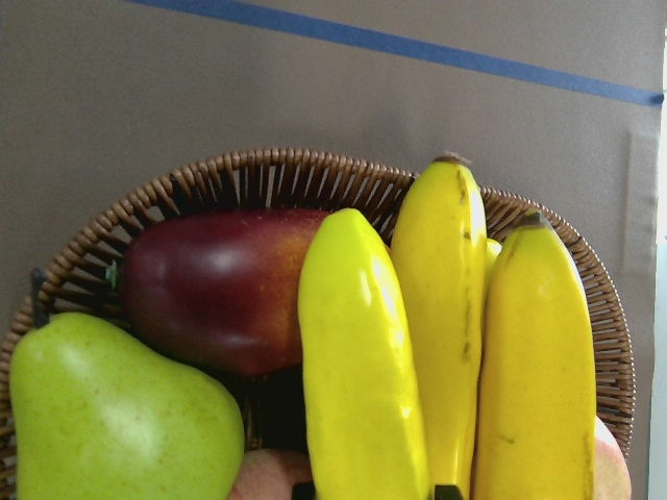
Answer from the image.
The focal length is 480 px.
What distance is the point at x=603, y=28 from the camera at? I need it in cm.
31.7 centimeters
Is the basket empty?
No, it holds fruit.
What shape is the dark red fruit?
A rounded oval.
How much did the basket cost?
The photo can't show what the basket cost.
